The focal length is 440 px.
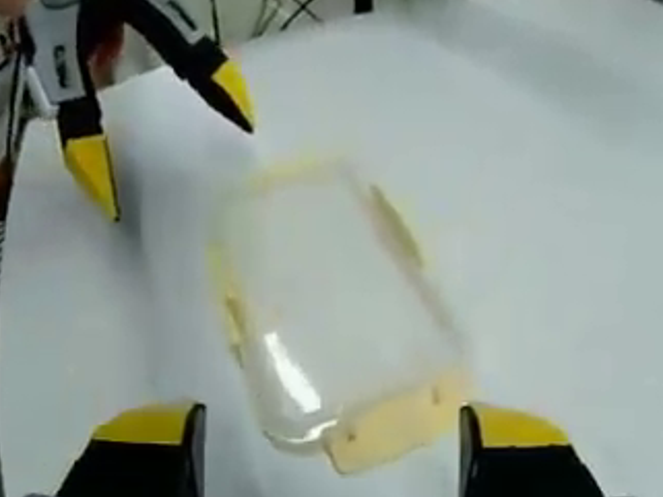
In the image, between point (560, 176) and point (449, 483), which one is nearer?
point (449, 483)

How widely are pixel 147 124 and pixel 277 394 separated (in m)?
0.290

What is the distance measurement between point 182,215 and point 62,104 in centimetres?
11.8

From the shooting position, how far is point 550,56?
0.427 meters

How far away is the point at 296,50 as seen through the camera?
0.452 m

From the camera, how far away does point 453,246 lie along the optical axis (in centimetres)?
25.5

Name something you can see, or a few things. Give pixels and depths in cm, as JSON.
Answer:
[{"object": "container", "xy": [325, 304], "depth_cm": 23.4}]

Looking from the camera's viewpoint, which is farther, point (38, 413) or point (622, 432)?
point (38, 413)

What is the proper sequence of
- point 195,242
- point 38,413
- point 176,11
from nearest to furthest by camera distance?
point 38,413, point 176,11, point 195,242

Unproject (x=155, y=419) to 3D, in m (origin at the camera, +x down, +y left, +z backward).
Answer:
(0.043, 0.043, -0.096)

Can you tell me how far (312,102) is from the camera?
372mm

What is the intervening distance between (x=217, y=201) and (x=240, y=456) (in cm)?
17.5

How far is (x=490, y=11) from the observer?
53.3cm

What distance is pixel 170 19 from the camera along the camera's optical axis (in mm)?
223

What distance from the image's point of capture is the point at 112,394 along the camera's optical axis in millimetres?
201

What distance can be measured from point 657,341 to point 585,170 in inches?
5.90

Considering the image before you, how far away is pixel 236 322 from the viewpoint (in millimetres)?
225

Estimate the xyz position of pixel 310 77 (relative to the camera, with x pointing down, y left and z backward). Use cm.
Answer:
(-16.8, 2.0, -40.6)
